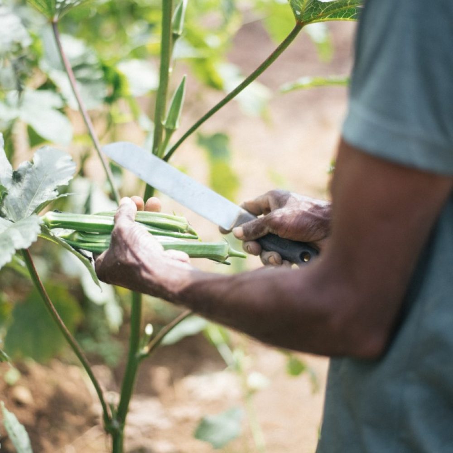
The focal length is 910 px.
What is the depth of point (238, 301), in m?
0.841
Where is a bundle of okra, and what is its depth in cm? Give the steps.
Pixel: (152, 222)
Edges: (43, 222), (244, 254)
Size in pixels = √((244 - 43)² + (254 - 222)²) = 204 px
Physical size ≈ 23.7 cm
Distance = focal length × physical size / size in pixels = 910 × 23.7 / 204 = 105.7 cm
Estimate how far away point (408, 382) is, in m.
0.836
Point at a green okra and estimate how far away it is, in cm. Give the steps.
Pixel: (166, 243)
Edges: (62, 237), (244, 253)
Size in pixels = √((244 - 62)² + (253 - 237)²) = 183 px
Physical size ≈ 21.1 cm
Distance = focal length × physical size / size in pixels = 910 × 21.1 / 183 = 104.9 cm
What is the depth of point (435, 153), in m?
0.747
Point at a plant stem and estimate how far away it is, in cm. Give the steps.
Pixel: (84, 109)
Edges: (51, 21), (118, 202)
Size in pixels = √((118 - 51)² + (202 - 21)²) = 193 px
Physical size ≈ 23.9 cm
Distance = focal length × physical size / size in pixels = 910 × 23.9 / 193 = 112.7 cm
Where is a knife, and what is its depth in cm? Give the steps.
Pixel: (200, 198)
Edges: (106, 145), (309, 259)
Size in pixels = √((309 - 106)² + (259 - 145)²) = 233 px
Physical size ≈ 28.0 cm
Distance = focal length × physical size / size in pixels = 910 × 28.0 / 233 = 109.4 cm
